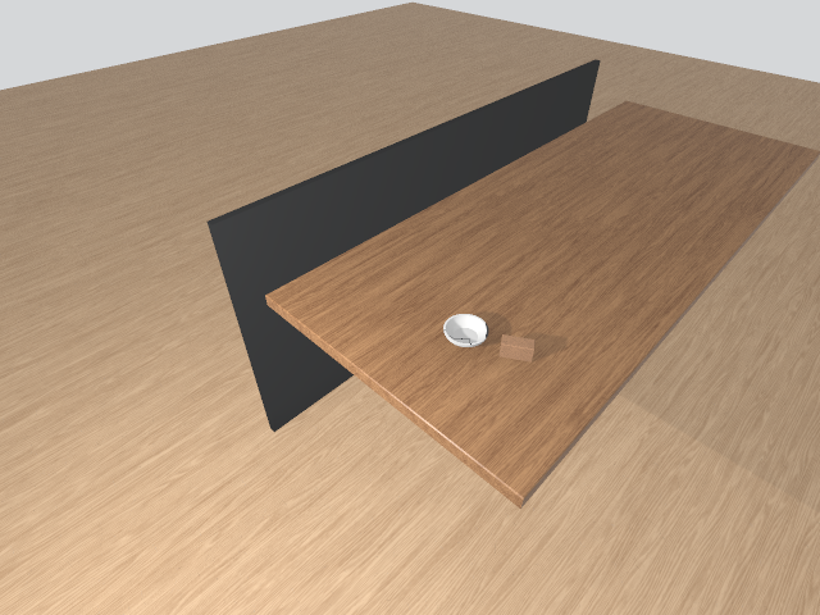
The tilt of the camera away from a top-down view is 49 degrees.
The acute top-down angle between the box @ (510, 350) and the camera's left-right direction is 14 degrees.
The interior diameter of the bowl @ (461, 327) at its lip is 7 centimeters.
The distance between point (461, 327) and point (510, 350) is 11 centimeters.
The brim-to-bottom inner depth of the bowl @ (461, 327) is 2 centimeters.
